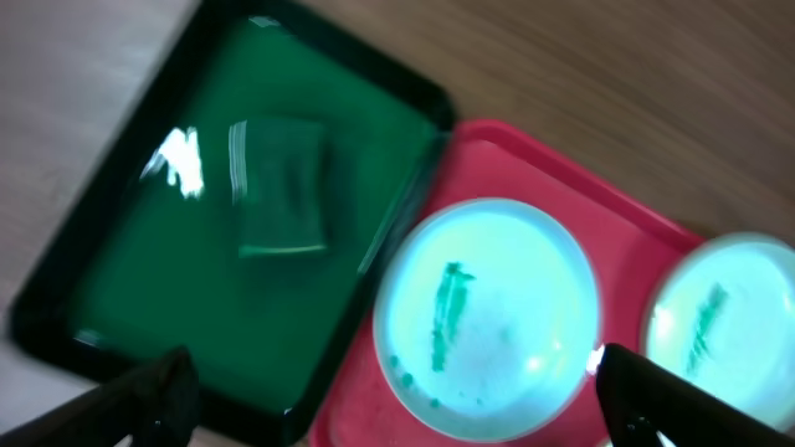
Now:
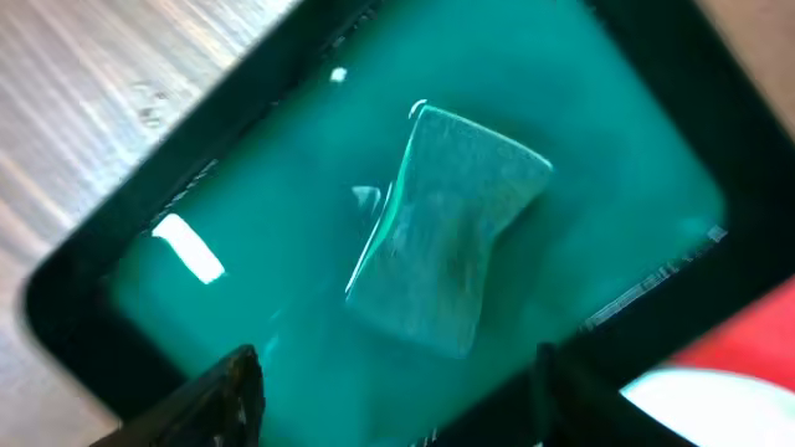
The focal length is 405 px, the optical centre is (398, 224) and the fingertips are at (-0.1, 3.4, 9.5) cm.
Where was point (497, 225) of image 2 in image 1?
[307, 166]
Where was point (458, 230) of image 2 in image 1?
[285, 175]
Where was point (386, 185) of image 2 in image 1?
[237, 180]
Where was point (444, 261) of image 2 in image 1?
[285, 196]
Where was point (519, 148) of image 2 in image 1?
[298, 120]
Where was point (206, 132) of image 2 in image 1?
[104, 195]
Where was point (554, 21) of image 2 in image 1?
[297, 58]
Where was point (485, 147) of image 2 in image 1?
[279, 127]
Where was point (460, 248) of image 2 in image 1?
[291, 185]
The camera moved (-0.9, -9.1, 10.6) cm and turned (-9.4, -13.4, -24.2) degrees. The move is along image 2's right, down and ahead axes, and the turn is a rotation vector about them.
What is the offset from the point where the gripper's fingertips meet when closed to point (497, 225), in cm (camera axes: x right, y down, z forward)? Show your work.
In image 1: (307, 166)
Lens distortion: small
With the camera's turn undone = (307, 166) rotated by (9.4, 13.4, 24.2) degrees = (445, 86)
Disparity in y = 86 - 225 = -139 px
Pixels from centre = 86 - 224 = -138 px
Depth = (focal length * move down - pixels from centre * move ahead) / disparity = (405 * (-9.1) - (-138) * 10.6) / (-139) = (-3685.5 - (-1462.8)) / (-139) = -2222.7 / (-139) = 16.0 cm
Right of the camera = (x - centre x) * depth / focal length = (497 - 398) * 16.0 / 405 = 3.9 cm
Down from the camera = (y - centre y) * depth / focal length = (225 - 224) * 16.0 / 405 = 0.0 cm
Offset = (right, down, depth) - fingertips = (3.9, 0.0, 16.0) - (-0.1, 3.4, 9.5) = (4.0, -3.4, 6.5) cm
If I closed now, would that point be between the fingertips? no
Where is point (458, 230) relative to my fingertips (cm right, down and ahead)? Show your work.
In image 1: (285, 175)
Lens distortion: small
With the camera's turn undone = (285, 175) rotated by (9.4, 13.4, 24.2) degrees = (421, 86)
Disparity in y = 86 - 230 = -144 px
Pixels from centre = 86 - 224 = -138 px
Depth = (focal length * move down - pixels from centre * move ahead) / disparity = (405 * (-9.1) - (-138) * 10.6) / (-144) = (-3685.5 - (-1462.8)) / (-144) = -2222.7 / (-144) = 15.4 cm
Right of the camera = (x - centre x) * depth / focal length = (458 - 398) * 15.4 / 405 = 2.3 cm
Down from the camera = (y - centre y) * depth / focal length = (230 - 224) * 15.4 / 405 = 0.2 cm
Offset = (right, down, depth) - fingertips = (2.3, 0.2, 15.4) - (-0.1, 3.4, 9.5) = (2.4, -3.2, 5.9) cm
If I closed now, would that point be between the fingertips? no
